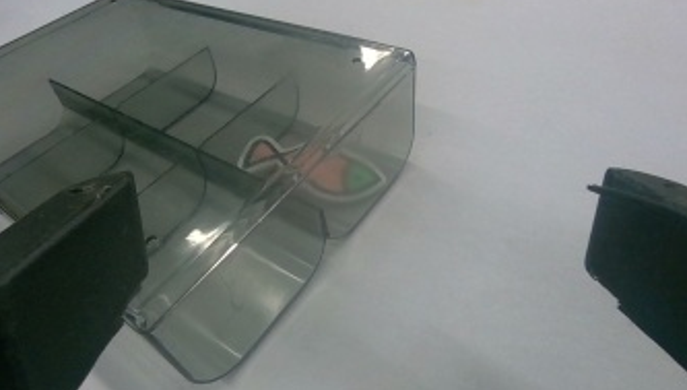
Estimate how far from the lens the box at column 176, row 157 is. 188 mm or so.
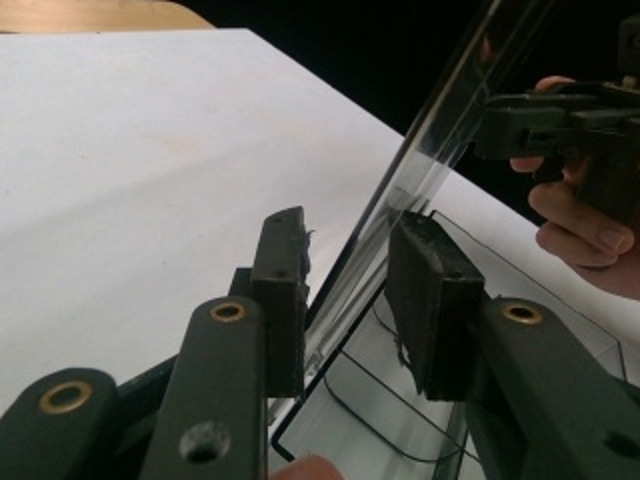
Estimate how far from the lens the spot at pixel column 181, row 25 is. 456 mm or so.
